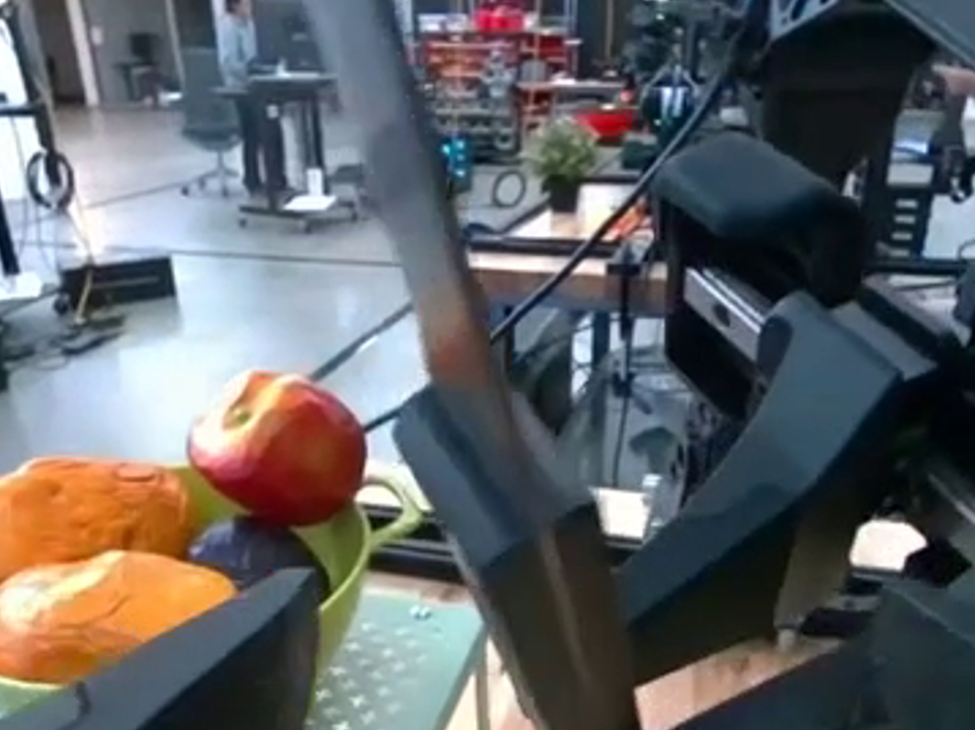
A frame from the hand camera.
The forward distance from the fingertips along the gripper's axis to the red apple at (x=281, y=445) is 0.218 m.
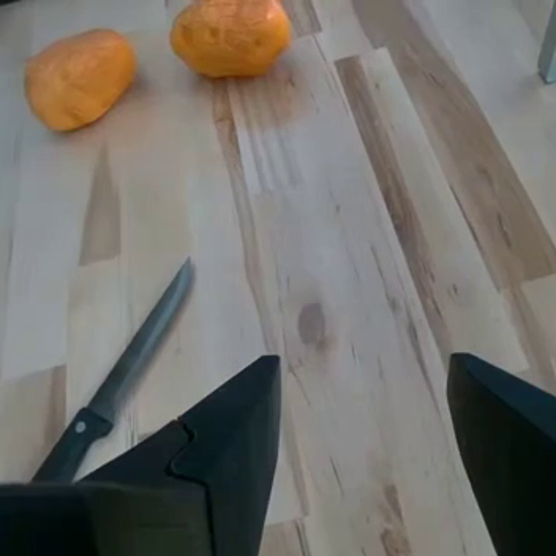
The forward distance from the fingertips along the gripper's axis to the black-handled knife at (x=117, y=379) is 0.166 m.
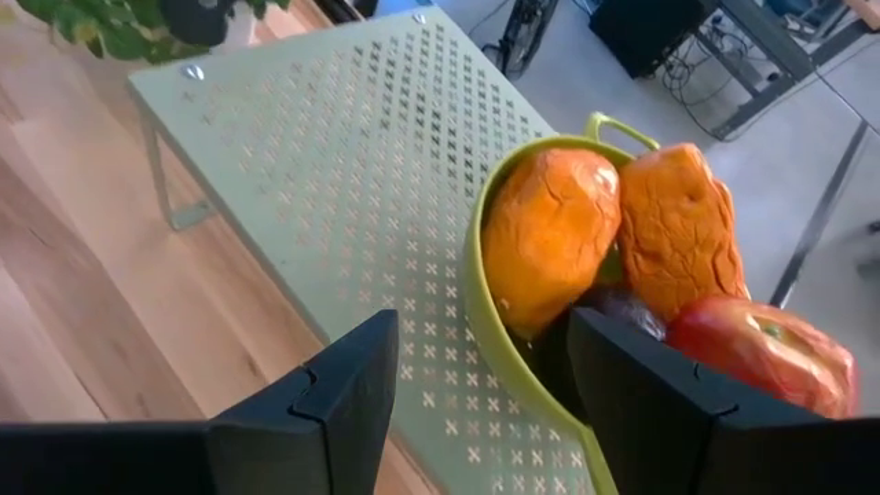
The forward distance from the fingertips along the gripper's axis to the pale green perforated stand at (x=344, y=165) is 0.151 m.
